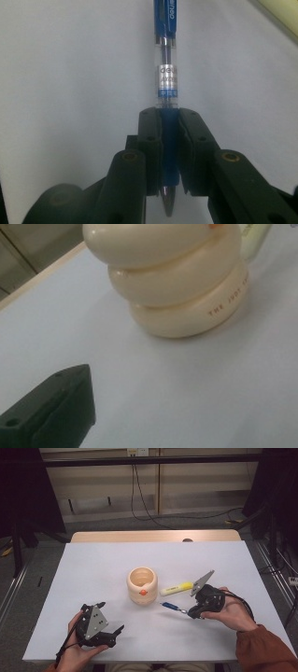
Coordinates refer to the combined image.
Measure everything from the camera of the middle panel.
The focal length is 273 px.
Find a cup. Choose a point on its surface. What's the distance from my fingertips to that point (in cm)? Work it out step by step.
Where the fingertips would meet: at (207, 377), depth ~ 11.4 cm
Cup: at (168, 265), depth ~ 16.7 cm
Ahead = object depth - fingertip depth = 16.7 - 11.4 = 5.3 cm
Right of the fingertips ~ -2.0 cm
Down from the fingertips ~ -6.5 cm
Straight-line distance = sqrt(ahead**2 + right**2 + down**2) = sqrt(5.3**2 + (-2.0)**2 + (-6.5)**2) = 8.6 cm
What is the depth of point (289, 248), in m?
0.248
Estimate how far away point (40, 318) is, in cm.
31.9
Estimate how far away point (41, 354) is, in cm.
27.0
